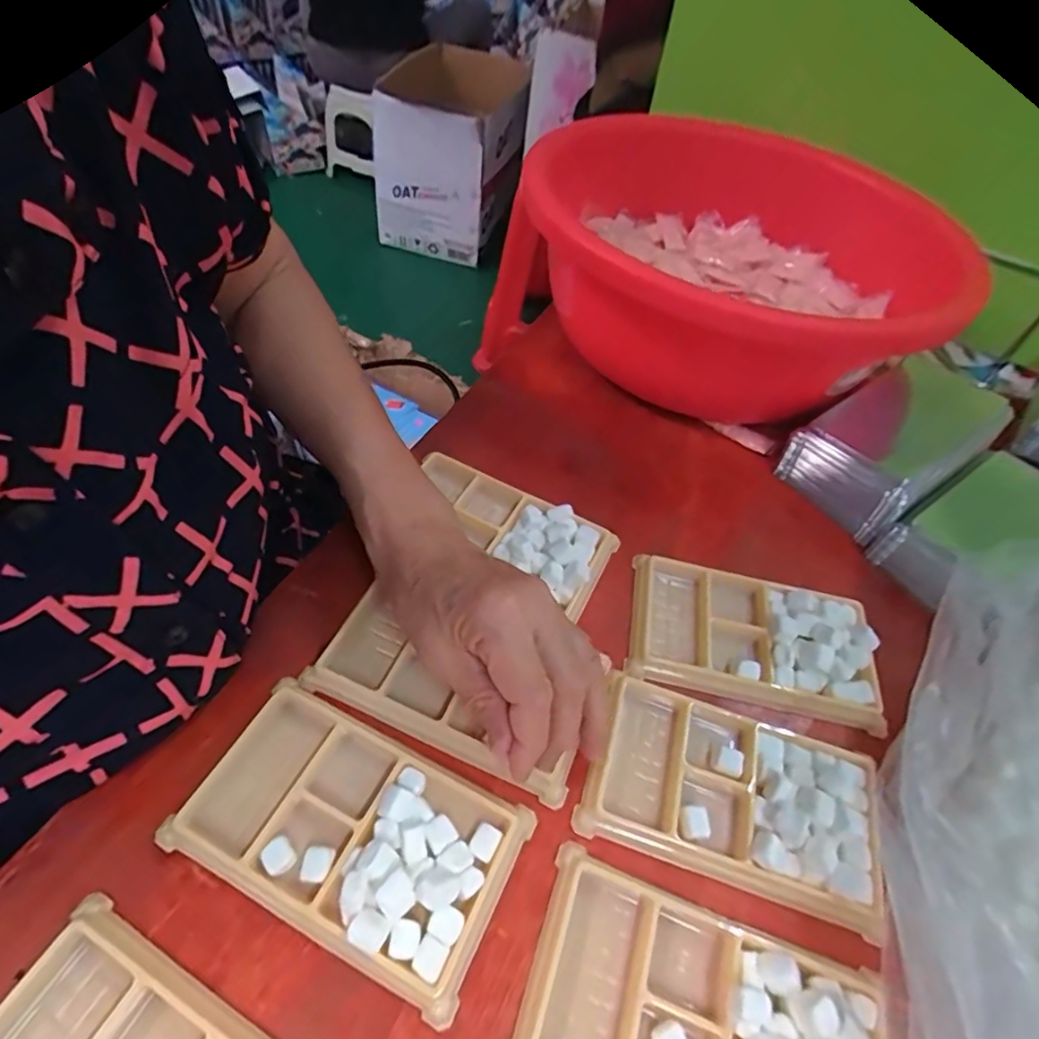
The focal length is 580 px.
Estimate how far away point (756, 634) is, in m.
0.302
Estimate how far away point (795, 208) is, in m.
0.404
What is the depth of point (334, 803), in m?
0.232
